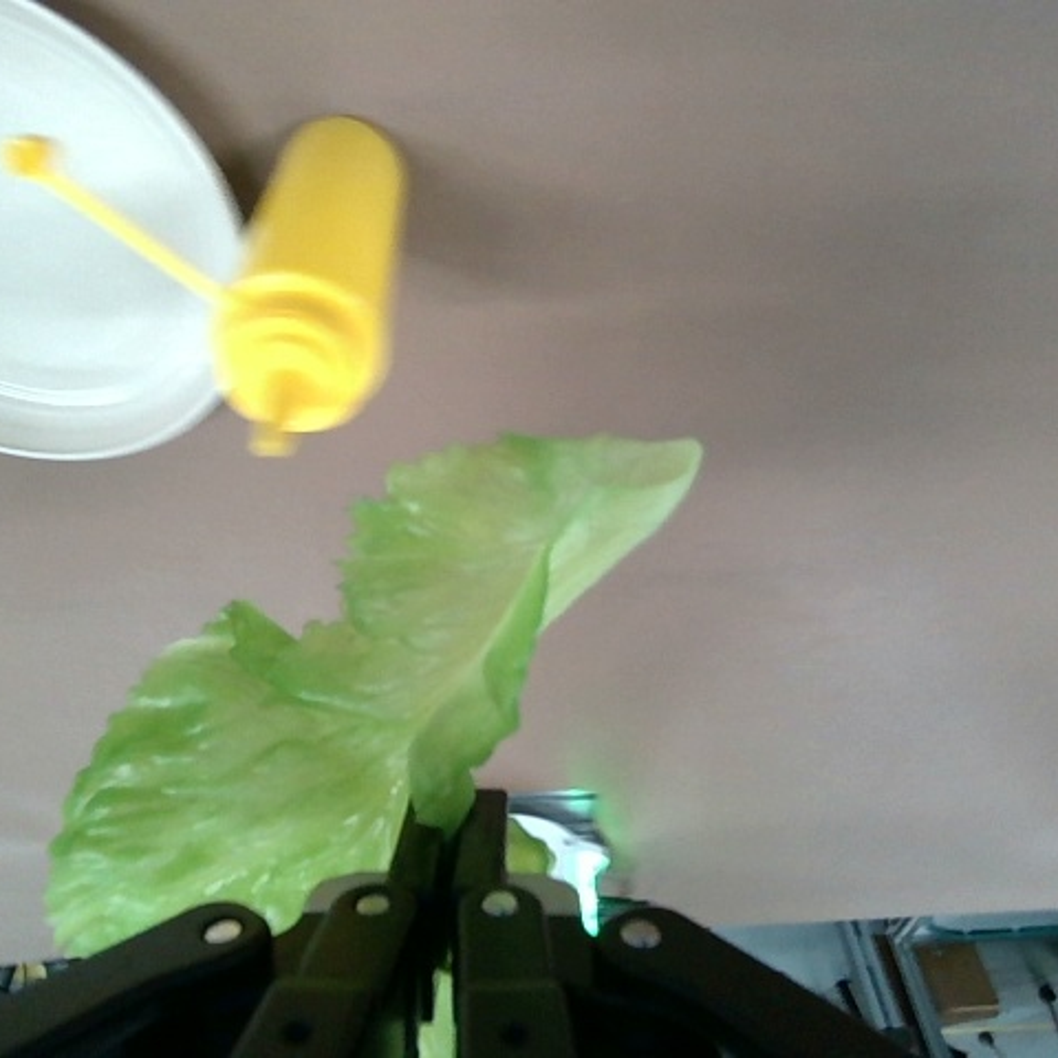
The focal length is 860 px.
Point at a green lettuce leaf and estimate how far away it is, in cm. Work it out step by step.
Location: (256, 772)
Edges: (58, 940), (683, 441)
Span in pixels = √((683 - 58)² + (940 - 441)²) = 800 px
True span ≈ 14.7 cm
Depth = focal length · true span / span in pixels = 860 · 14.7 / 800 = 15.8 cm
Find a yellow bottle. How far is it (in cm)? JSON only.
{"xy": [300, 320], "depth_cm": 22.7}
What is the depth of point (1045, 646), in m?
0.567
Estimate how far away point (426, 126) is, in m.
0.329
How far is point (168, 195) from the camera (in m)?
0.334
